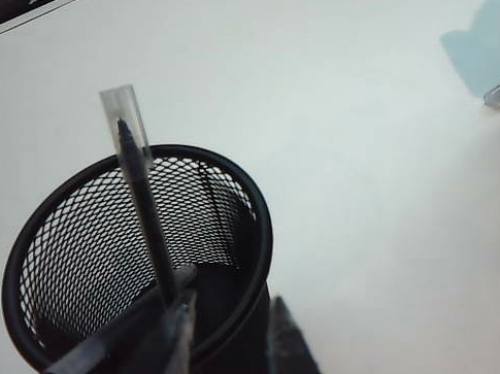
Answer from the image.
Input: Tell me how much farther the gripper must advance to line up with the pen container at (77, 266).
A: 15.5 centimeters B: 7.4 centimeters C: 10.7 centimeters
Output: B
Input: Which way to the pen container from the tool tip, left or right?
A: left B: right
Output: A
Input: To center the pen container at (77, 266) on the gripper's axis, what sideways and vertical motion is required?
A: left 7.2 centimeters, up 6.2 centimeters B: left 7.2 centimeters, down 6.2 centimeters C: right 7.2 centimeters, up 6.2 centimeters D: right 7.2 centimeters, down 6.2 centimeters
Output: B
